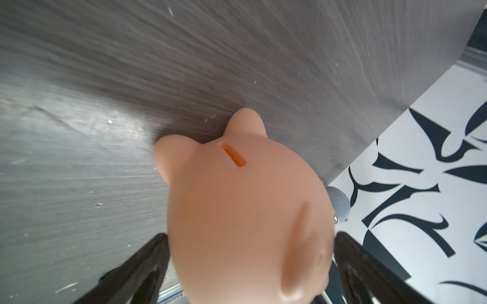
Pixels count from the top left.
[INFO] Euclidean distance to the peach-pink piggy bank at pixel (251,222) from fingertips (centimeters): 2.8
